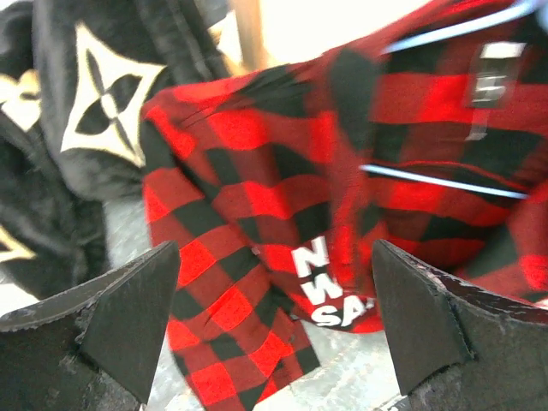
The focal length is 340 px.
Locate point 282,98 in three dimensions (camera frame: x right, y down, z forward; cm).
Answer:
(0.2, -6.3, 19.6)

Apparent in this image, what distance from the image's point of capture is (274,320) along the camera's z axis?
0.381m

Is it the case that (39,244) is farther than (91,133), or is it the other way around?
(39,244)

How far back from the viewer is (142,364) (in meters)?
0.108

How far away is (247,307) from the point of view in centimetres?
34.5

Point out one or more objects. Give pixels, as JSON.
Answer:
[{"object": "hanger", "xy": [445, 181]}]

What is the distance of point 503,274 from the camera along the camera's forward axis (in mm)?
217

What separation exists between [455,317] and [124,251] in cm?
46.4

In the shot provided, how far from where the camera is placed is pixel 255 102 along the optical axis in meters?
0.203

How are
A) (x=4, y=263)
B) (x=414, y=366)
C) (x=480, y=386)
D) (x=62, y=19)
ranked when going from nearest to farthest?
1. (x=480, y=386)
2. (x=414, y=366)
3. (x=62, y=19)
4. (x=4, y=263)

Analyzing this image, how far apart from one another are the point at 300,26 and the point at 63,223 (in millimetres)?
426

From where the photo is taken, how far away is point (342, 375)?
396 mm

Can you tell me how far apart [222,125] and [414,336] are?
0.560 ft

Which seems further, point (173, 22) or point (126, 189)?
point (126, 189)

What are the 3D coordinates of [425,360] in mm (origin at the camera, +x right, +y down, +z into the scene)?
(42, 45, 95)

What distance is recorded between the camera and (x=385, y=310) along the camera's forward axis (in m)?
0.128

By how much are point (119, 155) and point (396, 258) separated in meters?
0.374

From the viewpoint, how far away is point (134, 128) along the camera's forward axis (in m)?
0.377
